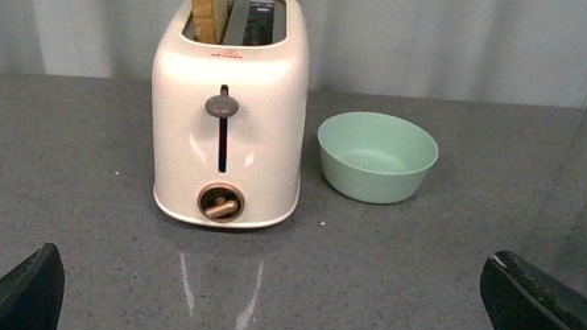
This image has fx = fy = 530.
> How far off is the toaster from the hand's fingertips? (Unit: centimetres)
approximately 28.6 centimetres
